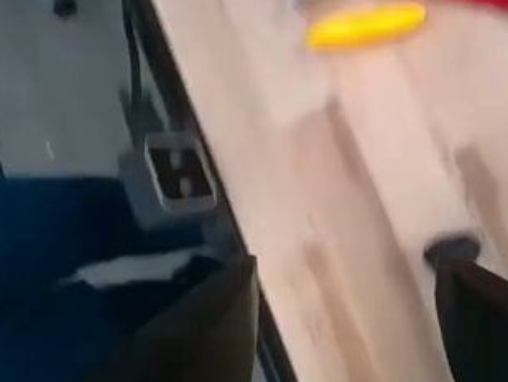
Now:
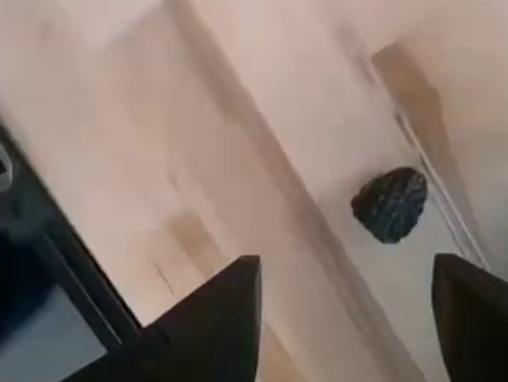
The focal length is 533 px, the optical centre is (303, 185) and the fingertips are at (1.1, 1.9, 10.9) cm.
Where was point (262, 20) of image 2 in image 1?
[385, 125]
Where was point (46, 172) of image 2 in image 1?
[235, 203]
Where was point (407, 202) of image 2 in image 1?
[463, 254]
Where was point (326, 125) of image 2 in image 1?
[416, 197]
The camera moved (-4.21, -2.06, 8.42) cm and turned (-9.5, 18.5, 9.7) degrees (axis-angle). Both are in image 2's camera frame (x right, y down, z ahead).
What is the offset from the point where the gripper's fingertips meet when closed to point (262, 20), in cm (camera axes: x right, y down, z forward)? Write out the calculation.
Same point in image 1: (385, 125)
Lens distortion: small
Corrected for the turn = (385, 125) rotated by (9.5, -18.5, -9.7) degrees = (192, 33)
Parallax in x = 192 - 262 = -70 px
Pixels from centre = 192 - 303 = -111 px
Depth = (focal length * move right - pixels from centre * move ahead) / parallax = (533 * (-4.21) - (-111) * 8.42) / (-70) = (-2243.93 - (-934.62)) / (-70) = -1309.31 / (-70) = 18.7 cm
Right of the camera = (x - centre x) * depth / focal length = (262 - 303) * 18.7 / 533 = -1.4 cm
Down from the camera = (y - centre y) * depth / focal length = (20 - 185) * 18.7 / 533 = -5.8 cm
Offset = (right, down, depth) - fingertips = (-1.4, -5.8, 18.7) - (1.1, 1.9, 10.9) = (-2.5, -7.7, 7.8) cm
Between the fingers? no
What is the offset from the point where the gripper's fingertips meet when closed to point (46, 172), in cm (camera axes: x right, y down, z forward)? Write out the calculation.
Same point in image 1: (235, 203)
Lens distortion: small
Corrected for the turn = (235, 203) rotated by (9.5, -18.5, -9.7) degrees = (42, 139)
Parallax in y = 139 - 172 = -33 px
Pixels from centre = 139 - 185 = -46 px
Depth = (focal length * move down - pixels from centre * move ahead) / parallax = (533 * (-2.06) - (-46) * 8.42) / (-33) = (-1097.98 - (-387.32)) / (-33) = -710.66 / (-33) = 21.5 cm
Right of the camera = (x - centre x) * depth / focal length = (46 - 303) * 21.5 / 533 = -10.4 cm
Down from the camera = (y - centre y) * depth / focal length = (172 - 185) * 21.5 / 533 = -0.5 cm
Offset = (right, down, depth) - fingertips = (-10.4, -0.5, 21.5) - (1.1, 1.9, 10.9) = (-11.5, -2.4, 10.6) cm
Between the fingers? no
